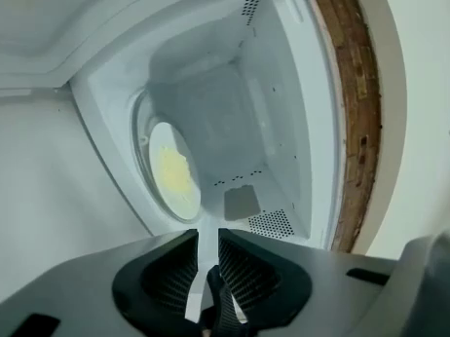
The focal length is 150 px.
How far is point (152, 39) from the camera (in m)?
0.096
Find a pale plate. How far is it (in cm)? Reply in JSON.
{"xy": [156, 140], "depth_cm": 19.4}
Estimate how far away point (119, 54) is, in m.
0.098
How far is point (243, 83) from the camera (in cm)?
31.0
